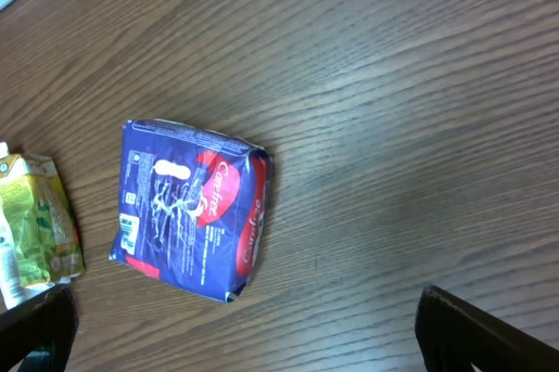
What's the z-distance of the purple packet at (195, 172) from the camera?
10.5 inches
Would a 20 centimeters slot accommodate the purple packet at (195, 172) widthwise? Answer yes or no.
Yes
